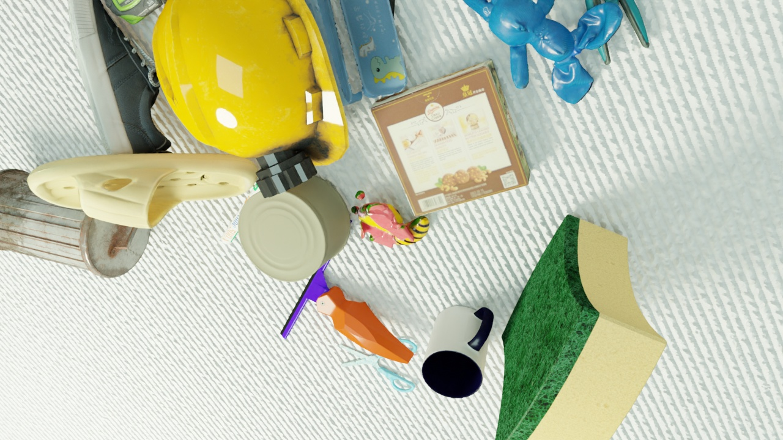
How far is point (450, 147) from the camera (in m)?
0.630
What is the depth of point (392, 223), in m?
0.693
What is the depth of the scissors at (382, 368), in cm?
85.5
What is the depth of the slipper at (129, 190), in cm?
69.6
